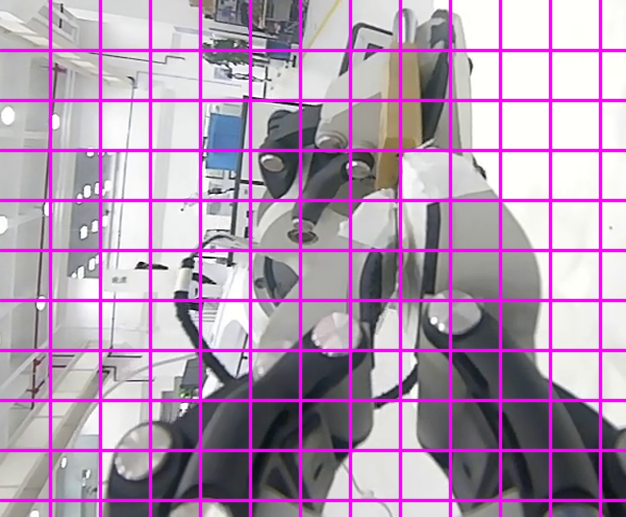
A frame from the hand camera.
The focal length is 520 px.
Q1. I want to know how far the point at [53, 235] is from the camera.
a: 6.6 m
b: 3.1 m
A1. a

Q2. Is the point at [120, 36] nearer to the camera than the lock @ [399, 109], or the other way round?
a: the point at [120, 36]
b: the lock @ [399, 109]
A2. b

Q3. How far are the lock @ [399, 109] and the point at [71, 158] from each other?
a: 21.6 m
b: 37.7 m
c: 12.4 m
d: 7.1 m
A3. d

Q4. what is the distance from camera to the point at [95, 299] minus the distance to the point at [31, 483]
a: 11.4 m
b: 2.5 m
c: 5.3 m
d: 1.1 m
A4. d

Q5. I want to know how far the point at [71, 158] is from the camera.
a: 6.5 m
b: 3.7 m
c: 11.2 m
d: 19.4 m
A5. a

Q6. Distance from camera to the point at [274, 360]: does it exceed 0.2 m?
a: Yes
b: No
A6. b

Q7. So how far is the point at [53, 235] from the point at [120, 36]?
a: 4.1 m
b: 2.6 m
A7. b

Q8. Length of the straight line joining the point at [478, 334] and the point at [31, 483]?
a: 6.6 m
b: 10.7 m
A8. a

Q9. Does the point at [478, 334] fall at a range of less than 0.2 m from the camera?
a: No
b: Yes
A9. b

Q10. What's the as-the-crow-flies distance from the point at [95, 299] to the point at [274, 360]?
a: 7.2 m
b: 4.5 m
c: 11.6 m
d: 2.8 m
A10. a

